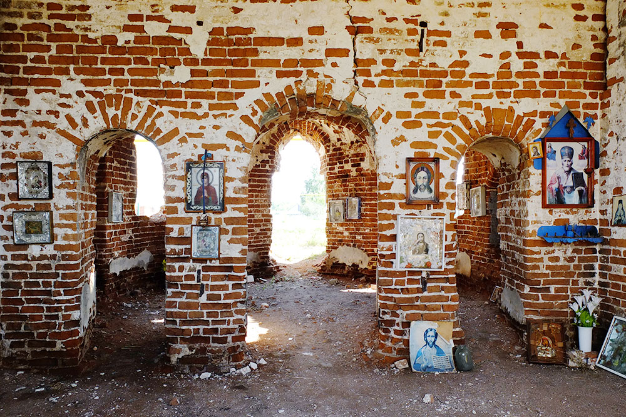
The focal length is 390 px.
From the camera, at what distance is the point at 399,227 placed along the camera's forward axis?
4078mm

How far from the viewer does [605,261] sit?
417cm

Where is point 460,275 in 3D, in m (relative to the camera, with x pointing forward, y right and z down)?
(7.13, 2.73, 1.24)

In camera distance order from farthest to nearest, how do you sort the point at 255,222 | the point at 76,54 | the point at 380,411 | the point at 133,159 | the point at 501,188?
the point at 255,222
the point at 133,159
the point at 501,188
the point at 76,54
the point at 380,411

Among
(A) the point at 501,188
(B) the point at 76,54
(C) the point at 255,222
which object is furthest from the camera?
(C) the point at 255,222

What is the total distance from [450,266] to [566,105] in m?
2.16

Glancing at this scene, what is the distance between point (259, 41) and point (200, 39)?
62cm

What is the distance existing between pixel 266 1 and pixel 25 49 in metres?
2.49

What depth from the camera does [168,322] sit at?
13.2 feet

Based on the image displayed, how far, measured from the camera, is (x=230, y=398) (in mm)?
3494

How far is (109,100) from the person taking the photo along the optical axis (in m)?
3.97

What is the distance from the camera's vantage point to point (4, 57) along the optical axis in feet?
12.7

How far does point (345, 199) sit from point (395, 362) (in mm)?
4886

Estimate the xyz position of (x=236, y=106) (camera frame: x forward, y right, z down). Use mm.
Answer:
(4043, -797, -1070)

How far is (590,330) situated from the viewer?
4.07 m

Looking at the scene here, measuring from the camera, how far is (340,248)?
8797 millimetres

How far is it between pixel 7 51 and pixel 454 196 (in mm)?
4820

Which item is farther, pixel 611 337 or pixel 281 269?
pixel 281 269

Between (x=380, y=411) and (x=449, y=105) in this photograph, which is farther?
(x=449, y=105)

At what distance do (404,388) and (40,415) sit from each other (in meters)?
3.16

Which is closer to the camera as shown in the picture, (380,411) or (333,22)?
(380,411)

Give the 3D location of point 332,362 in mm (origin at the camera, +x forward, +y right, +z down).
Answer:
(4273, 218, 1713)

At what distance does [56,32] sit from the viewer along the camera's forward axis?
3.92m
